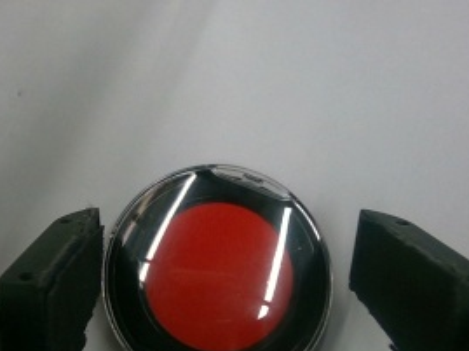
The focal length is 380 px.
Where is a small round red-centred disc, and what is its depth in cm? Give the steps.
Pixel: (217, 290)
Edges: (188, 344), (254, 213)
Size in pixels = √((254 - 188)² + (344 - 213)²) = 147 px
Physical size ≈ 3.5 cm
Depth = focal length · physical size / size in pixels = 380 · 3.5 / 147 = 9.0 cm
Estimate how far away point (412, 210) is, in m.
0.12
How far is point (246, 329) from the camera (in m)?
0.09
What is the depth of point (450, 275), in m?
0.06
